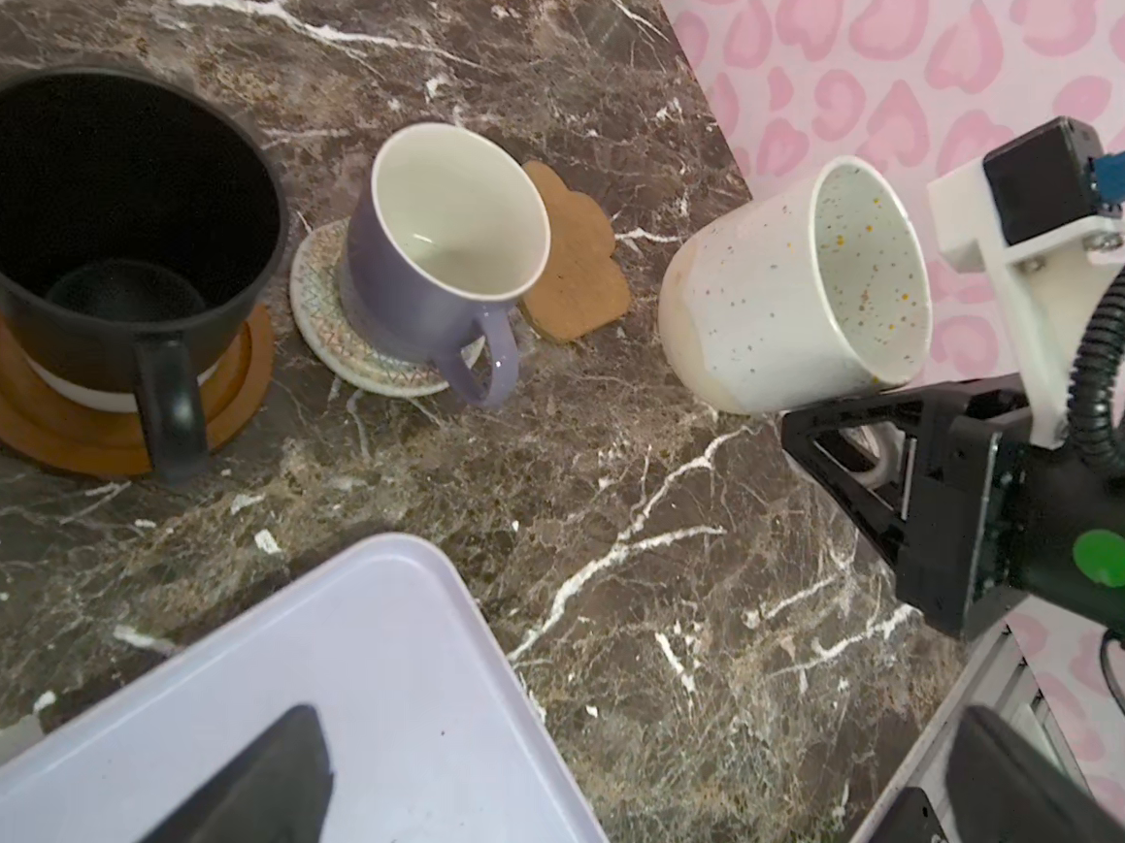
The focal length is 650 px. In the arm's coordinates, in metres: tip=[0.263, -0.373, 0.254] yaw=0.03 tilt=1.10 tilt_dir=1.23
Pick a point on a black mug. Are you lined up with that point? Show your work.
Black mug: at (110, 234)
Spot straight below the gripper: (280, 762)
Offset right in the picture ≈ -0.112 m
Offset up in the picture ≈ 0.177 m
Picture right, in the arm's axes = (cos(yaw), sin(yaw)) = (cos(0.03), sin(0.03)) = (1.000, 0.030)
Picture up, in the arm's axes = (-sin(yaw), cos(yaw)) = (-0.030, 1.000)
Move = offset right * picture right + offset up * picture up = -0.112 * (1.000, 0.030) + 0.177 * (-0.030, 1.000) = (-0.117, 0.174) m
Goal = tip + move = (0.263, -0.373) + (-0.117, 0.174) = (0.146, -0.199) m
Distance to move = sqrt((-0.117)^2 + 0.174^2) = 0.210 m
Lined up (within 0.02 m)? 0.210 >= 0.02, so no
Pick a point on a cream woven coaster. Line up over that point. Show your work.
Cream woven coaster: at (330, 324)
Spot straight below the gripper: (280, 762)
Offset right in the picture ≈ -0.021 m (as if seen from straight overhead; perspective puts the point's pixel right of the landing spot)
Offset up in the picture ≈ 0.185 m
Picture right, in the arm's axes = (cos(yaw), sin(yaw)) = (cos(0.03), sin(0.03)) = (1.000, 0.030)
Picture up, in the arm's axes = (-sin(yaw), cos(yaw)) = (-0.030, 1.000)
Move = offset right * picture right + offset up * picture up = -0.021 * (1.000, 0.030) + 0.185 * (-0.030, 1.000) = (-0.027, 0.184) m
Goal = tip + move = (0.263, -0.373) + (-0.027, 0.184) = (0.236, -0.189) m
Distance to move = sqrt((-0.027)^2 + 0.184^2) = 0.186 m
Lined up already (within 0.02 m)? 0.186 >= 0.02, so no
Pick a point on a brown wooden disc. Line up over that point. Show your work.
Brown wooden disc: at (27, 394)
Spot straight below the gripper: (280, 762)
Offset right in the picture ≈ -0.120 m
Offset up in the picture ≈ 0.118 m
Picture right, in the arm's axes = (cos(yaw), sin(yaw)) = (cos(0.03), sin(0.03)) = (1.000, 0.030)
Picture up, in the arm's axes = (-sin(yaw), cos(yaw)) = (-0.030, 1.000)
Move = offset right * picture right + offset up * picture up = -0.120 * (1.000, 0.030) + 0.118 * (-0.030, 1.000) = (-0.124, 0.114) m
Goal = tip + move = (0.263, -0.373) + (-0.124, 0.114) = (0.139, -0.259) m
Distance to move = sqrt((-0.124)^2 + 0.114^2) = 0.168 m
Lined up already (within 0.02 m)? 0.168 >= 0.02, so no
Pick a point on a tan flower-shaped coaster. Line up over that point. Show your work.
Tan flower-shaped coaster: at (573, 273)
Spot straight below the gripper: (280, 762)
Offset right in the picture ≈ 0.117 m
Offset up in the picture ≈ 0.272 m
Picture right, in the arm's axes = (cos(yaw), sin(yaw)) = (cos(0.03), sin(0.03)) = (1.000, 0.030)
Picture up, in the arm's axes = (-sin(yaw), cos(yaw)) = (-0.030, 1.000)
Move = offset right * picture right + offset up * picture up = 0.117 * (1.000, 0.030) + 0.272 * (-0.030, 1.000) = (0.109, 0.276) m
Goal = tip + move = (0.263, -0.373) + (0.109, 0.276) = (0.372, -0.097) m
Distance to move = sqrt(0.109^2 + 0.276^2) = 0.297 m
Lined up already (within 0.02 m)? 0.297 >= 0.02, so no
